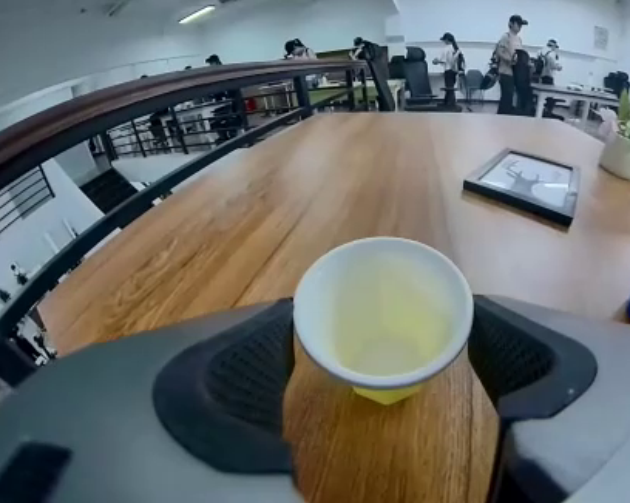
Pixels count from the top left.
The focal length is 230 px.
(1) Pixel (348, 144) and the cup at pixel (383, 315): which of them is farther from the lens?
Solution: pixel (348, 144)
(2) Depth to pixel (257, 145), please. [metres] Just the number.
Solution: 0.609
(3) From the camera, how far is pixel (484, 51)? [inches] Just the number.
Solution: 109.6
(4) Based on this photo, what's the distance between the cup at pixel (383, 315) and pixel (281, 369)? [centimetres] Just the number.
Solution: 4.9
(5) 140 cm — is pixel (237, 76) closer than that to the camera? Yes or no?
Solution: yes
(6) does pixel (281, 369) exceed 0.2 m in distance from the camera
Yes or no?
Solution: no
